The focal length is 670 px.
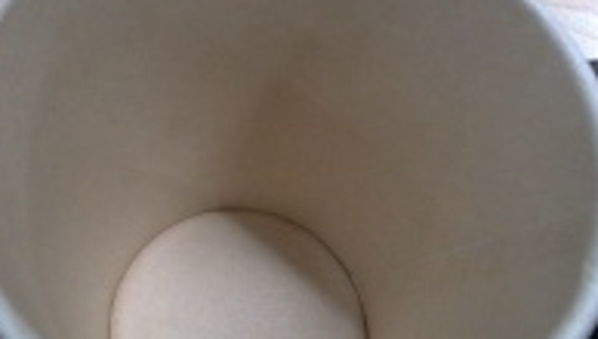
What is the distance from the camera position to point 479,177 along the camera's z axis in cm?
10.3

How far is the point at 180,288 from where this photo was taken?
0.162 m

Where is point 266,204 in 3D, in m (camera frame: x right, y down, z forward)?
(-0.009, 0.009, 0.173)

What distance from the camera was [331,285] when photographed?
0.169m

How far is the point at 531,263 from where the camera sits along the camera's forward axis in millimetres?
87

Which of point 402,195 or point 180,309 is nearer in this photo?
point 402,195

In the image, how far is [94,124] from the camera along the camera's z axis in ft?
0.380

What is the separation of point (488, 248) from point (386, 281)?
0.054 m

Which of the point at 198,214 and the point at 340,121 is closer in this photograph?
the point at 340,121

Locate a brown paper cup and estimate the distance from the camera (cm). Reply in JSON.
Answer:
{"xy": [275, 192], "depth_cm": 17.0}

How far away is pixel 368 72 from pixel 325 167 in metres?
0.038

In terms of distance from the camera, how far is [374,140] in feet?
0.444

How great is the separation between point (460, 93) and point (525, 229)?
24 millimetres

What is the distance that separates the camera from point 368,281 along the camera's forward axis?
0.528 ft

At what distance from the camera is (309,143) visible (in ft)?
0.501

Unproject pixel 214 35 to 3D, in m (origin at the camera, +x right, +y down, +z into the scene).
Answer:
(-0.015, -0.024, 0.120)

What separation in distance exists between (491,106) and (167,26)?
0.173 feet

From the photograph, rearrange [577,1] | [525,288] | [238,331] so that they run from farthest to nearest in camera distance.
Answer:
[577,1] > [238,331] > [525,288]
